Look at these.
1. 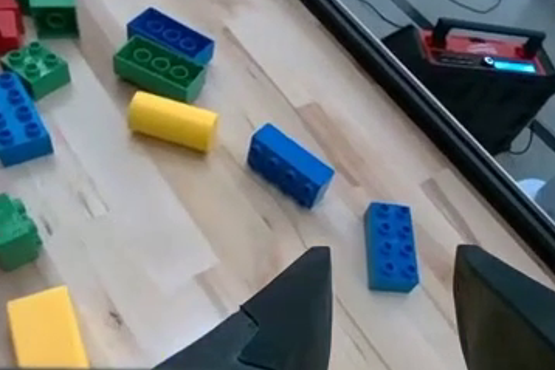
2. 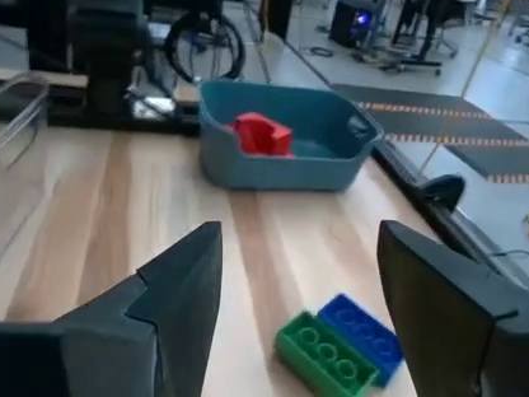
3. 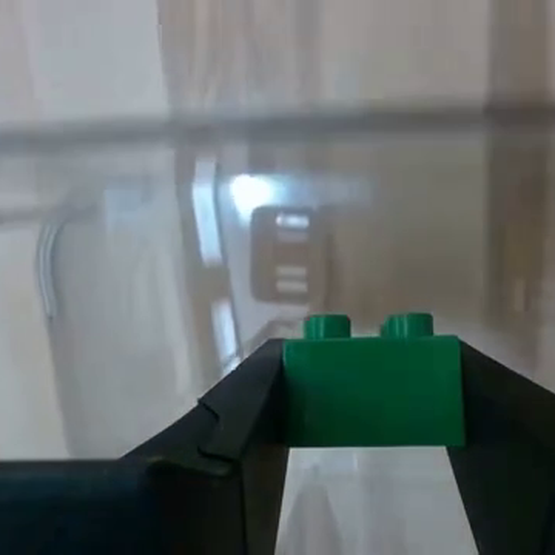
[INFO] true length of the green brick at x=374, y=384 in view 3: 3.1 cm.
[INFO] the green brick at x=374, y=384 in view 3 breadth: 1.9 cm.
